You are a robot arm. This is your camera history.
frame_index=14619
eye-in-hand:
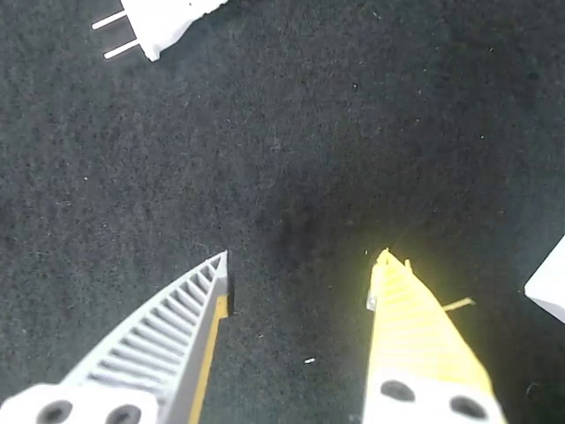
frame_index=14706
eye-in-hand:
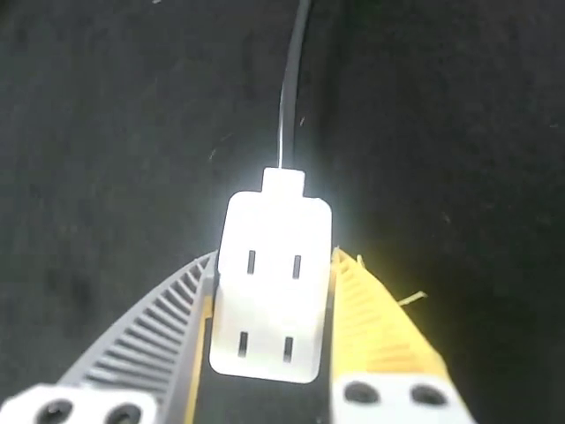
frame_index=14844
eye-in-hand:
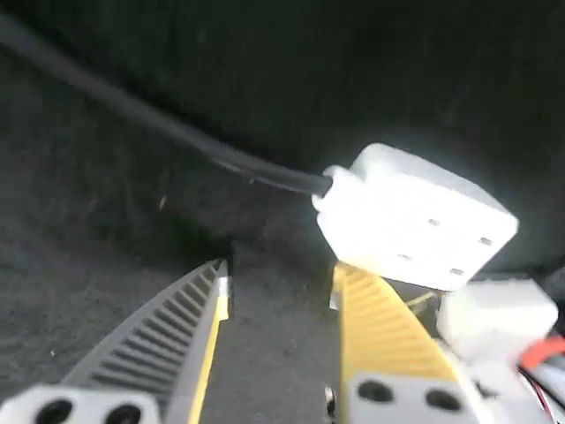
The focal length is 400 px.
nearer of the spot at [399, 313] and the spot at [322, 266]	The spot at [399, 313].
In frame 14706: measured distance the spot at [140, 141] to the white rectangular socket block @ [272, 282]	82 millimeters.
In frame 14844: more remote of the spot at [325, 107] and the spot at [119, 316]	The spot at [119, 316].
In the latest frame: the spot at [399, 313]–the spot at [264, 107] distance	61 millimeters.
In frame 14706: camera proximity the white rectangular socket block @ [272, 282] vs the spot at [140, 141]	The white rectangular socket block @ [272, 282].
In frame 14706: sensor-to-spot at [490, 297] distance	160 millimeters.
